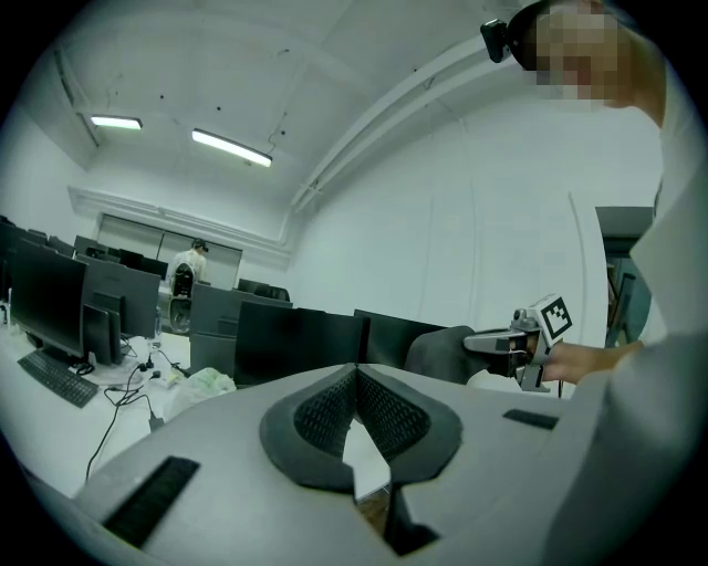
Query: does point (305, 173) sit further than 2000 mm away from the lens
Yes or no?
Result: yes
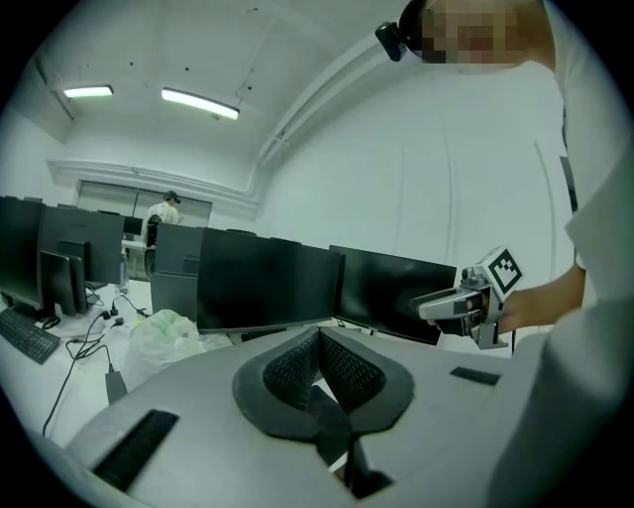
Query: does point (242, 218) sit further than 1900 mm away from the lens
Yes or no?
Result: yes
